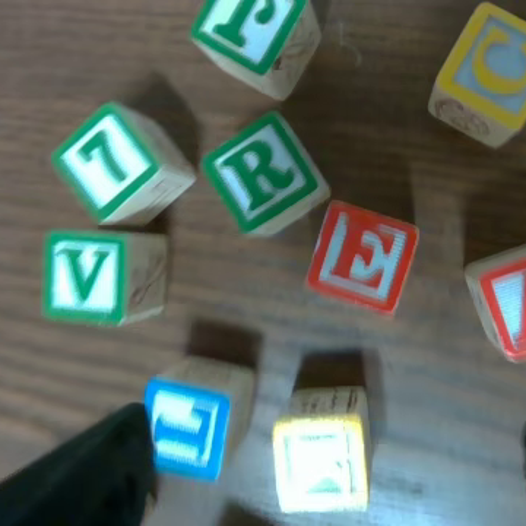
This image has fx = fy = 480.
Q: When listing objects in order starting from the image's right edge, does the yellow cube @ (504,57) come before or after the gripper?
A: before
Q: Is there more horizontal room between the yellow cube @ (504,57) and the right edge of the photo than between it and the left edge?
A: no
